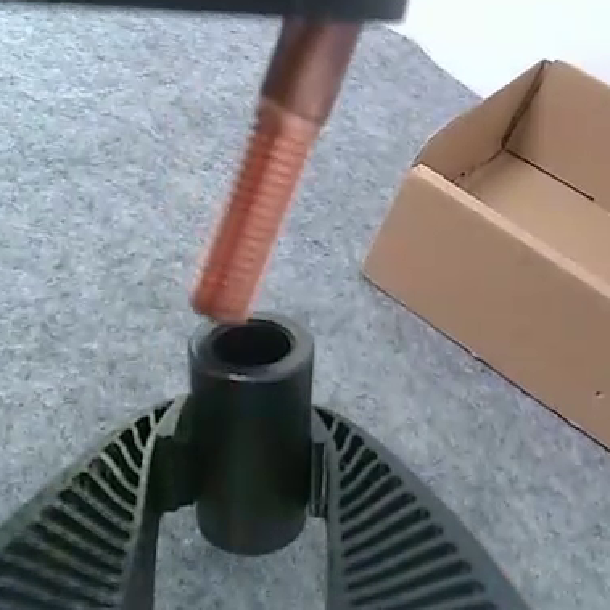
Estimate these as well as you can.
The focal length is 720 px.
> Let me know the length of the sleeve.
0.039 metres
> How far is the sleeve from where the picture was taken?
0.107 metres
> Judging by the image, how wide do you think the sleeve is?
0.021 metres
